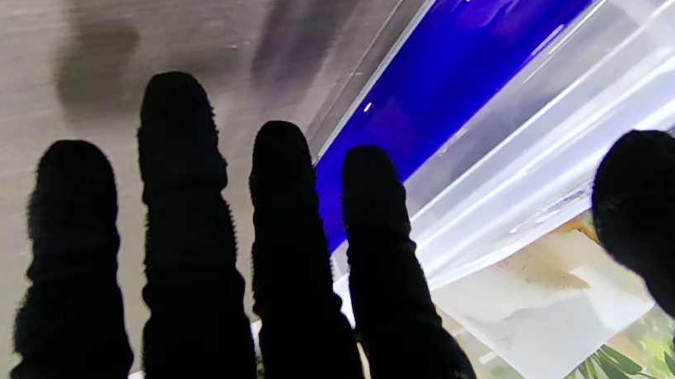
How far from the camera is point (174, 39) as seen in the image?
0.386 feet

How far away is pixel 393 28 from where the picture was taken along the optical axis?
16.6cm

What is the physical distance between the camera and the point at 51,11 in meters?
0.092

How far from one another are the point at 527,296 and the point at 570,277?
0.079 metres

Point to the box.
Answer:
(609, 40)

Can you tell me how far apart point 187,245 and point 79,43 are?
0.059 m

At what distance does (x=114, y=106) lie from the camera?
5.06 inches

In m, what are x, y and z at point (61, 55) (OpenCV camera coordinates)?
(-0.070, -0.034, 0.103)

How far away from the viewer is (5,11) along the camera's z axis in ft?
0.283

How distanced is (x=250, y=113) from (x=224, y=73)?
0.095ft

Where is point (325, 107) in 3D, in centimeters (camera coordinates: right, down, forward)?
(-0.6, -3.5, 19.2)

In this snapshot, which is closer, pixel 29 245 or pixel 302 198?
pixel 302 198

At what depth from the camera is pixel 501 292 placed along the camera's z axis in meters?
0.649

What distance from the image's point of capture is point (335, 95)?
7.42 inches

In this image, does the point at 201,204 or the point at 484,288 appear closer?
the point at 201,204

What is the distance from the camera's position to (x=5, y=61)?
0.317 feet

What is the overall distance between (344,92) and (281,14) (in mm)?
63

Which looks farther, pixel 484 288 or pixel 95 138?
pixel 484 288
